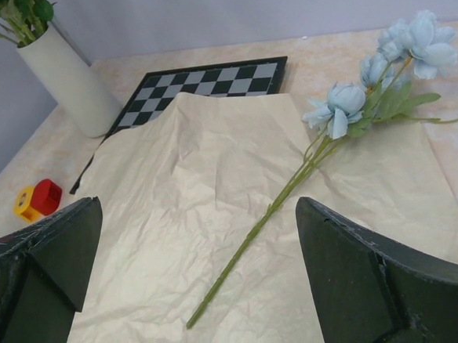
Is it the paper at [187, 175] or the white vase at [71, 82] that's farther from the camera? the white vase
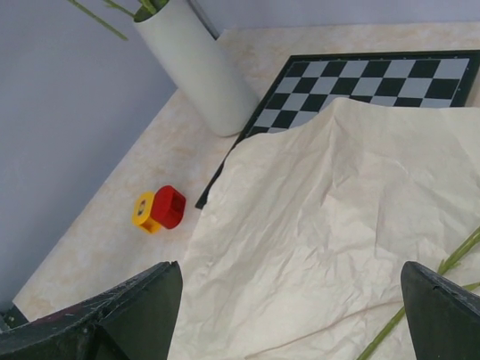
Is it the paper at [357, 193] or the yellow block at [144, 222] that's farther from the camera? the yellow block
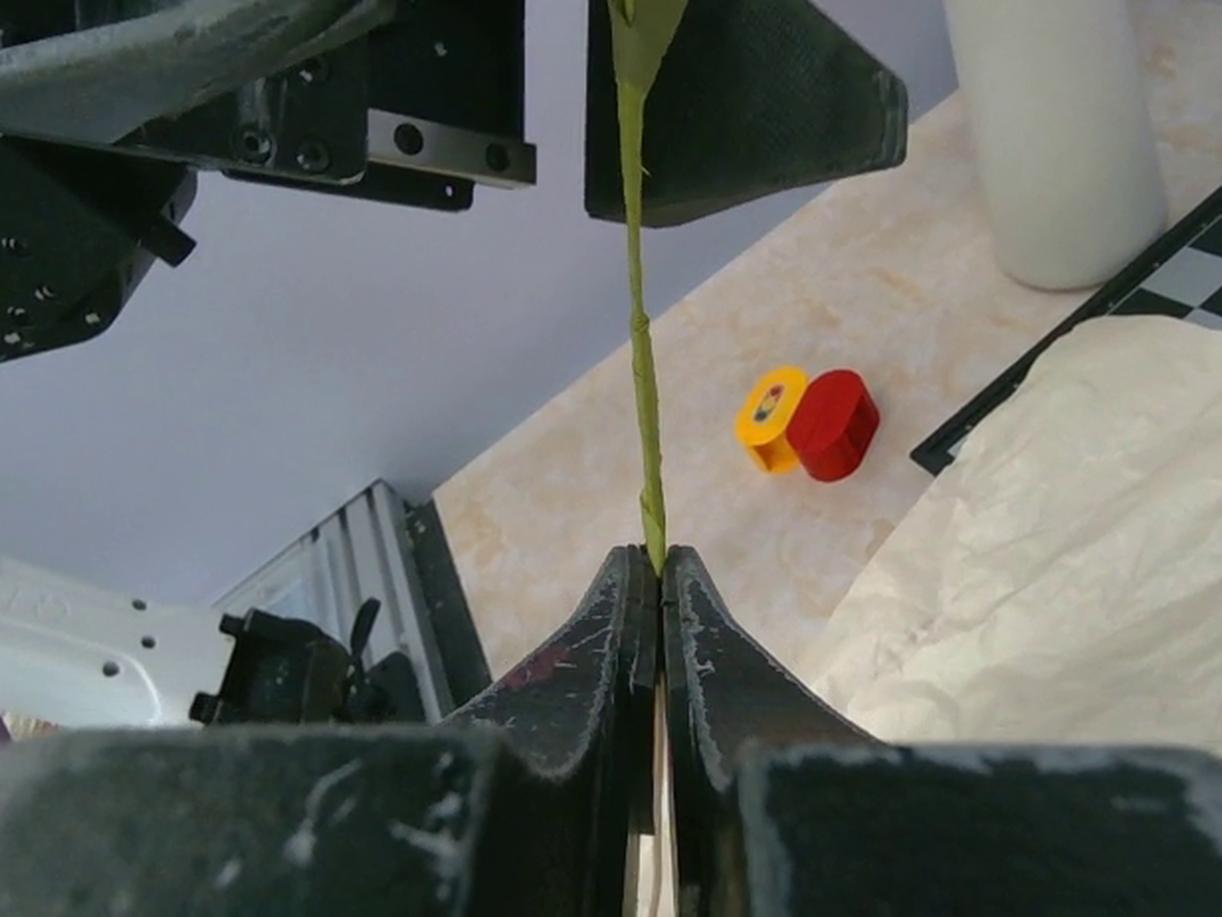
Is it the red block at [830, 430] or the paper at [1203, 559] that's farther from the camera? the red block
